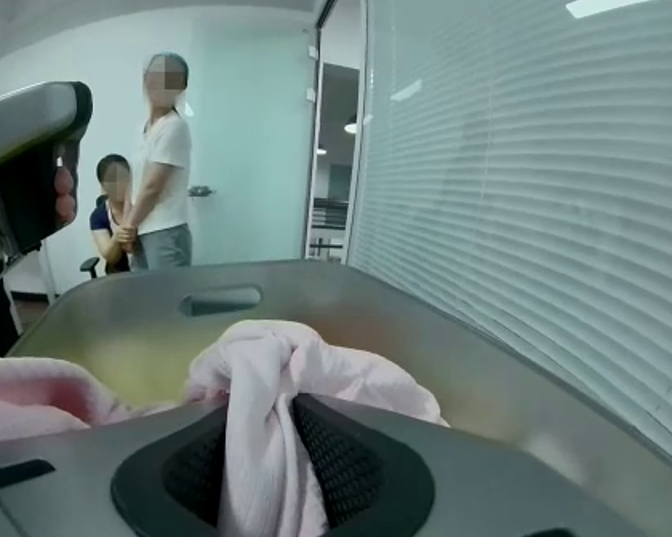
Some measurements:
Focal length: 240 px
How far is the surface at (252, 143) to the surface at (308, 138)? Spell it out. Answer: forty-two centimetres
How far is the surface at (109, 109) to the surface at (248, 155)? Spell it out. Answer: one hundred eighteen centimetres
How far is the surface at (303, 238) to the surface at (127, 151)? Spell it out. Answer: one hundred fifty-five centimetres
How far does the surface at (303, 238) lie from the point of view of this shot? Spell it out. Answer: one hundred ninety-one centimetres
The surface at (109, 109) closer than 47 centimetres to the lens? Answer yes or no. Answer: no
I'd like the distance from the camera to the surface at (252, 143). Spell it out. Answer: one hundred fifty-five centimetres
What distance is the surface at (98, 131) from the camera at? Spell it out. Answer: one hundred eleven centimetres
